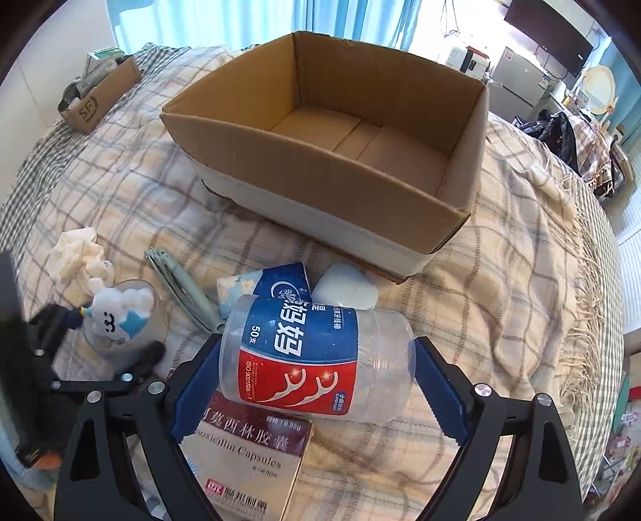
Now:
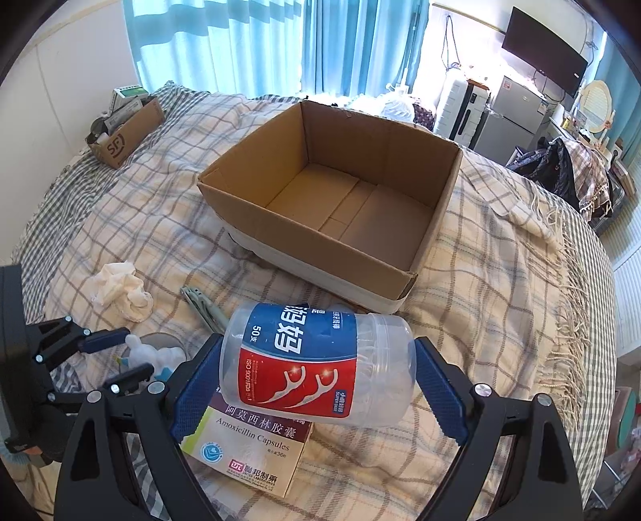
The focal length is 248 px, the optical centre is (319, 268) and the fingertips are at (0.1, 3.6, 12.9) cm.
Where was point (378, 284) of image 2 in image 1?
[411, 229]
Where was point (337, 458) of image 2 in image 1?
[346, 464]
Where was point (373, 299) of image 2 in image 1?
[395, 252]
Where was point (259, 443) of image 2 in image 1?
[244, 459]
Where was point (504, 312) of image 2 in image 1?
[528, 280]
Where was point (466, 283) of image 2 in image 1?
[492, 242]
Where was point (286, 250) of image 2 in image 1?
[273, 186]
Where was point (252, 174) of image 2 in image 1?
[231, 109]
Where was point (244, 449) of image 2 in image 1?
[226, 466]
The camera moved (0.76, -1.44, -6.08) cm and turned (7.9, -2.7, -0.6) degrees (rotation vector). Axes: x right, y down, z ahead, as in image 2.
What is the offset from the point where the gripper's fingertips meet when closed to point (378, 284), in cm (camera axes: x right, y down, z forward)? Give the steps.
In image 1: (411, 229)
Lens distortion: small
With the camera's turn undone = (411, 229) rotated by (-7.9, 2.7, 0.6) degrees = (424, 264)
Parallax in x = 424 - 378 = 46 px
Pixels from centre = 424 - 319 = 105 px
Depth = (focal length · move right - pixels from centre · move ahead) / parallax = (248 · 0.76 - 105 · (-6.08)) / 46 = (188.48 - (-638.4)) / 46 = 826.88 / 46 = 18.0 cm
Right of the camera = (x - centre x) · depth / focal length = (378 - 319) · 18.0 / 248 = 4.3 cm
Down from the camera = (y - centre y) · depth / focal length = (284 - 268) · 18.0 / 248 = 1.2 cm
From the fingertips = (right, down, depth) - fingertips = (4.3, 1.2, 18.0) - (0.1, 3.6, 12.9) = (4.2, -2.4, 5.1) cm
If I closed now, would that point be between the fingertips? no
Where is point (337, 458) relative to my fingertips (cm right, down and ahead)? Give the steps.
In image 1: (346, 464)
Lens distortion: noticeable, but triangulation still works here
With the camera's turn undone = (346, 464) rotated by (-7.9, 2.7, 0.6) degrees = (360, 529)
Parallax in y = 529 - 458 = 71 px
Pixels from centre = 529 - 268 = 261 px
Depth = (focal length · move down - pixels from centre · move ahead) / parallax = (248 · (-1.44) - 261 · (-6.08)) / 71 = (-357.12 - (-1586.88)) / 71 = 1229.76 / 71 = 17.3 cm
Right of the camera ≈ 1.5 cm
Down from the camera ≈ 17.0 cm
From the fingertips = (right, down, depth) - fingertips = (1.5, 17.0, 17.3) - (0.1, 3.6, 12.9) = (1.4, 13.4, 4.4) cm
If I closed now, would that point be between the fingertips? no
